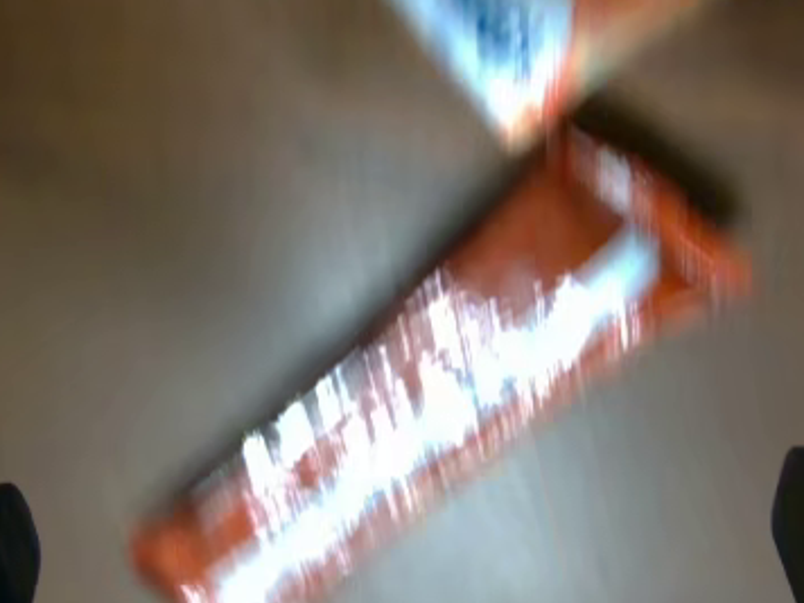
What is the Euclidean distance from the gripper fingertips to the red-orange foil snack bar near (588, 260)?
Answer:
Roughly 8 cm.
